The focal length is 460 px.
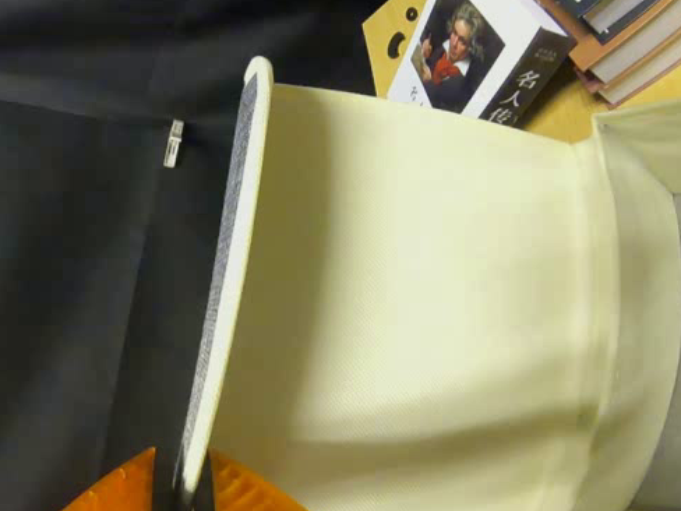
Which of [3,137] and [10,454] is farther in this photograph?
[3,137]

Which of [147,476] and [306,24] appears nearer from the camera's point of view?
[147,476]

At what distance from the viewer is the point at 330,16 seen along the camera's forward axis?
2.237 ft

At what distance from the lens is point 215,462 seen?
12.1cm

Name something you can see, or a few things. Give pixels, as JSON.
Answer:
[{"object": "cream fabric storage box", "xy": [440, 331]}]

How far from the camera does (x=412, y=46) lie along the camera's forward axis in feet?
1.672

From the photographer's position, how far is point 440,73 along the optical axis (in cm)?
44.8

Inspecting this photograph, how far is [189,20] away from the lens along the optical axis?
0.659 meters

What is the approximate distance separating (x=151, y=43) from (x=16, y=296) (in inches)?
22.78

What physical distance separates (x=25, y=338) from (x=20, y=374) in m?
0.074

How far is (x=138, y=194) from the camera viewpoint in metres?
0.793

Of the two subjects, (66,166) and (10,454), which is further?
(66,166)

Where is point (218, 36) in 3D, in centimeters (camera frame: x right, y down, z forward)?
(-18.4, -44.5, 70.6)

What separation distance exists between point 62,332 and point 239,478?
0.699m

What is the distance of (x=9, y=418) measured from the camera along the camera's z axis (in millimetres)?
561

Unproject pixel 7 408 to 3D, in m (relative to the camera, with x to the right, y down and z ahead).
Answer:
(-0.523, 0.298, 0.564)

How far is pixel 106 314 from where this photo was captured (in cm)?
70.6

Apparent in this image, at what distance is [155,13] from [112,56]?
14.8 centimetres
